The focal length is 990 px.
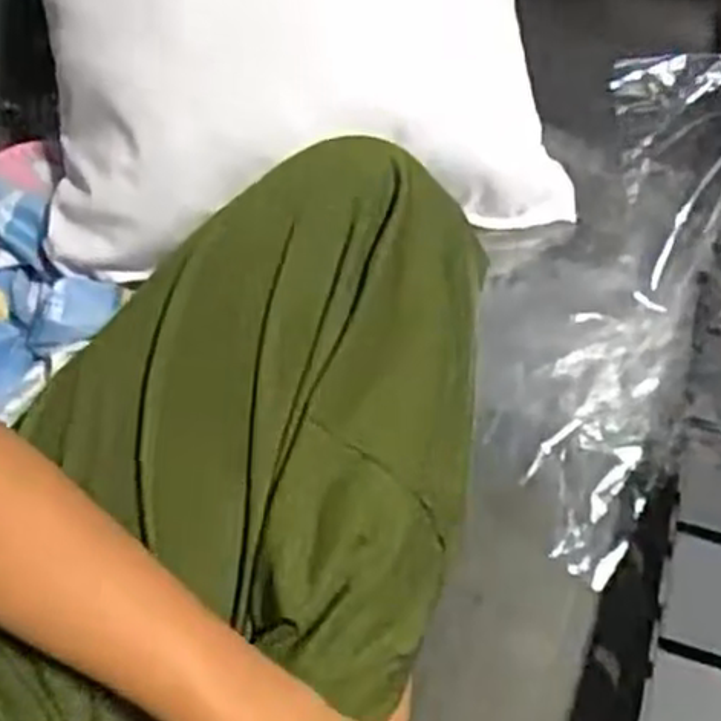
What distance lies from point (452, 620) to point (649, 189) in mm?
283

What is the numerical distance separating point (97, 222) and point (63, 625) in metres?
0.25

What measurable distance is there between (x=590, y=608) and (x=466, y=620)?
0.07 meters

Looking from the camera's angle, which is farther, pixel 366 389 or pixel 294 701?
pixel 366 389

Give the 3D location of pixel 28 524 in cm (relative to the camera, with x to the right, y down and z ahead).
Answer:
(-13.2, 6.3, 39.8)

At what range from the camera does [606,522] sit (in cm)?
55.4

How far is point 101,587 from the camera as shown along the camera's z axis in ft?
1.33

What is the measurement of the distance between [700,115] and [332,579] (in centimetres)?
35.4

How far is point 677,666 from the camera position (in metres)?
0.49

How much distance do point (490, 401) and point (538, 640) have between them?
0.433 ft

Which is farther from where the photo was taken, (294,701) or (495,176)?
(495,176)

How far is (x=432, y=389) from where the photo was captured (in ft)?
1.62

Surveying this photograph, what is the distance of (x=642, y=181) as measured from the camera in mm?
600

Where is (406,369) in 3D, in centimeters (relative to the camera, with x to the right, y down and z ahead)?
(2.2, 0.3, 48.6)

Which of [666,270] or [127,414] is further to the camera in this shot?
[666,270]

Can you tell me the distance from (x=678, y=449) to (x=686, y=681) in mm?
118

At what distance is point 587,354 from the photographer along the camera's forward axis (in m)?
0.59

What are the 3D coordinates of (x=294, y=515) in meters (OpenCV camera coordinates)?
(-0.031, 0.070, 0.467)

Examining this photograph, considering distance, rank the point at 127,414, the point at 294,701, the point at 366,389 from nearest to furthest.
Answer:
the point at 294,701, the point at 366,389, the point at 127,414

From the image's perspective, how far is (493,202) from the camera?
612 millimetres

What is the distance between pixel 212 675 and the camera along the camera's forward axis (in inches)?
16.31

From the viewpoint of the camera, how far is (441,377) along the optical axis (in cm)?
49.9

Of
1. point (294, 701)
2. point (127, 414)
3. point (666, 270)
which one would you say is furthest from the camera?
point (666, 270)
